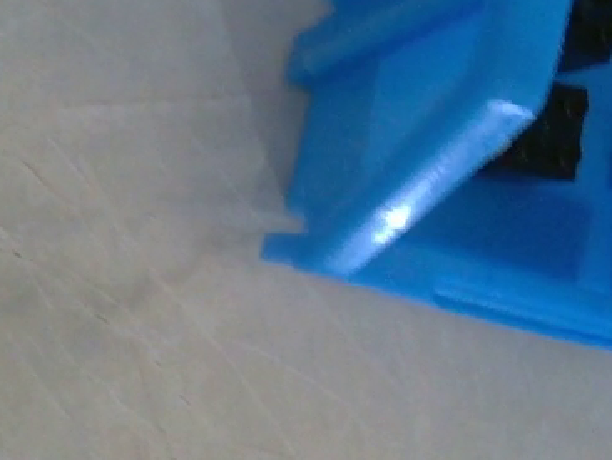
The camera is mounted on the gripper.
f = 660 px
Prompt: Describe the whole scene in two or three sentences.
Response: A bright blue plastic object, which looks like part of a bin or tray, sits at the upper right on a pale greyish-beige surface. Dark, blocky shapes are partly visible inside or behind it at the right edge. The surface has faint lines and scratch-like marks, and the image is slightly blurry.

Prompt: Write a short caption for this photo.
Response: Blue plastic bin on a pale, marked surface

Prompt: How far from the camera would you say the point at column 555, row 136 is, in cm?
Response: I'd say 24.2 cm.

Prompt: Range to the point at column 19, row 305, in cm?
Response: Looks like 18.7 cm.

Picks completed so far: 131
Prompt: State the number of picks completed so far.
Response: 131 picks

